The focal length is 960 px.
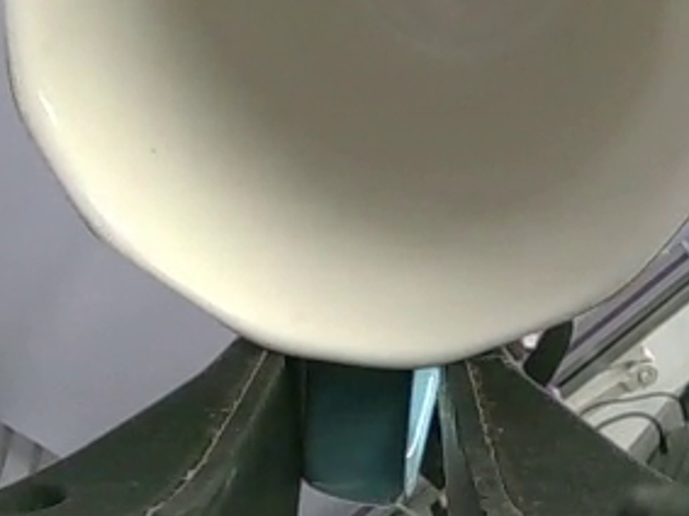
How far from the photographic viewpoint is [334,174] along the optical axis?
12.5cm

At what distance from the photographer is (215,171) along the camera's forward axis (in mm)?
119

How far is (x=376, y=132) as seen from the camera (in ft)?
0.418

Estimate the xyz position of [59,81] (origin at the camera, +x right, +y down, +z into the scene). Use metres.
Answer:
(-0.031, -0.019, 0.105)

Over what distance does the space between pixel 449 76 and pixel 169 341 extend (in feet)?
2.220

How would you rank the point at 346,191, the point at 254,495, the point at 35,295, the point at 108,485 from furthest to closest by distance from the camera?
the point at 35,295 > the point at 346,191 > the point at 254,495 > the point at 108,485

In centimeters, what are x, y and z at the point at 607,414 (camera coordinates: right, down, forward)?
(23.3, 13.9, 84.1)

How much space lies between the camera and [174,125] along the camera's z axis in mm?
117

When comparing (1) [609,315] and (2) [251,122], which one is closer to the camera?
(2) [251,122]

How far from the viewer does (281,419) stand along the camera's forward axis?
11.9 cm

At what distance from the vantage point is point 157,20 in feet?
0.387

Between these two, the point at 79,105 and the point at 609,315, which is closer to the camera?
the point at 79,105

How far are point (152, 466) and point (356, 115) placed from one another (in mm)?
60

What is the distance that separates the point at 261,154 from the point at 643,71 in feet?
0.160

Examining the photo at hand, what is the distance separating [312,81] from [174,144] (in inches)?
0.90

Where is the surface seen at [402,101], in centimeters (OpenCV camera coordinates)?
(0.8, -2.1, 12.8)

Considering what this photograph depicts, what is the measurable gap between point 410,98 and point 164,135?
34mm

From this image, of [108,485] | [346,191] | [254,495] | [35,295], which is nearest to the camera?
[108,485]

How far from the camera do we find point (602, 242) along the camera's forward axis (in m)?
0.106

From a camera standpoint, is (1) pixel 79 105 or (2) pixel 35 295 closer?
(1) pixel 79 105

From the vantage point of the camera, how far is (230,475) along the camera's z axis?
8.9 centimetres

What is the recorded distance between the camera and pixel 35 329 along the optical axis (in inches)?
29.84
